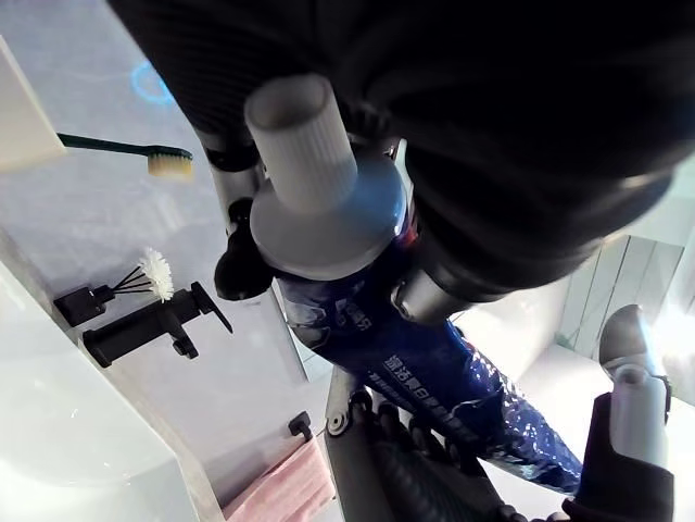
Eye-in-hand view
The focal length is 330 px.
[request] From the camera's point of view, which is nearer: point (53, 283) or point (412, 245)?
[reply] point (412, 245)
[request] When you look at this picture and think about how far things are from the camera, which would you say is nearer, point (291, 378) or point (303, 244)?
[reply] point (303, 244)
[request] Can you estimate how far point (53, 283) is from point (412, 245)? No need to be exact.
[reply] about 0.54 m
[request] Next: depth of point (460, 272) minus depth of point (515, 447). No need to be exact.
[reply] about -0.08 m
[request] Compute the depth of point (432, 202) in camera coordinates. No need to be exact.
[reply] about 0.07 m
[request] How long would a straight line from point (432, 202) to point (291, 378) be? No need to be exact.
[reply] about 0.81 m
